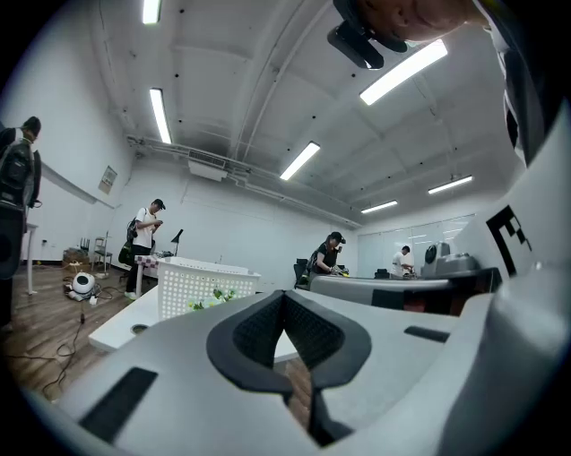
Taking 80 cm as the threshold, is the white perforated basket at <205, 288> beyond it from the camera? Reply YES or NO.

NO.

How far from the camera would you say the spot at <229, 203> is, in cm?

About 347.7 cm.

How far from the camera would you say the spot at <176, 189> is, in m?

Looks like 2.854 m.

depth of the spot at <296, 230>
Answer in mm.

4247 mm from the camera.

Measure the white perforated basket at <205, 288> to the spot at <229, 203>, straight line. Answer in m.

Close to 3.472 m.

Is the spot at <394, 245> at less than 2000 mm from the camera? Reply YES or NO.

NO.

